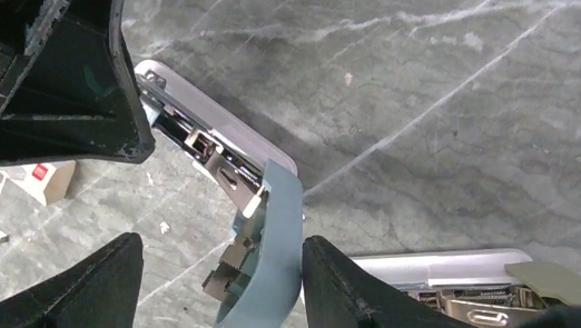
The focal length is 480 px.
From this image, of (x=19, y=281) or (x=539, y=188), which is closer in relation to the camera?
(x=539, y=188)

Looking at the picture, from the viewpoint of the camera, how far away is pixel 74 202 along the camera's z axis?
0.951 ft

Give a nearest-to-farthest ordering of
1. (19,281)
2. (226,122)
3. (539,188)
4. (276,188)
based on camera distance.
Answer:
(276,188), (539,188), (226,122), (19,281)

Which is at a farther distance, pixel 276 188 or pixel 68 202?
pixel 68 202

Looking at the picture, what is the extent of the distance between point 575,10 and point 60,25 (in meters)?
0.19

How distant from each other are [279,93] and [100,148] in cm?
9.3

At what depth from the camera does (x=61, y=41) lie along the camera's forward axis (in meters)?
0.14

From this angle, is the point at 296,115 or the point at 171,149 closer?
the point at 296,115

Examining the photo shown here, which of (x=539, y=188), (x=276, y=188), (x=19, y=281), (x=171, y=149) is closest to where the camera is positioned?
(x=276, y=188)

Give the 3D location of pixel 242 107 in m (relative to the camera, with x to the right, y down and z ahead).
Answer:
(-0.026, -0.029, 0.249)

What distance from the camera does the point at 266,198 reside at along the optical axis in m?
0.19

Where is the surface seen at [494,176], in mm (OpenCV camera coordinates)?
(88, 6, 221)

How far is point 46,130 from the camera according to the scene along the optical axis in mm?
169

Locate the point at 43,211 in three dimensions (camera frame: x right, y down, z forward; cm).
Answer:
(-16.0, 3.1, 29.8)

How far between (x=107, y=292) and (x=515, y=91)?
18.4cm

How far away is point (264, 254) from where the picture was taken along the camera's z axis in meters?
0.14

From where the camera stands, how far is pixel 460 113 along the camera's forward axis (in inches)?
8.72

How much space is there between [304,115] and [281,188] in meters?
0.06

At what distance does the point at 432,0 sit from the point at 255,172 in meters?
0.11

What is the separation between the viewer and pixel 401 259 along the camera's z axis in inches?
9.03

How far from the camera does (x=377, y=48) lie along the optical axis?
0.746 feet

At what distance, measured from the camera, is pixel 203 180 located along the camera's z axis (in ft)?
0.86

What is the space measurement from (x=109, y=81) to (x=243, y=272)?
3.18 inches
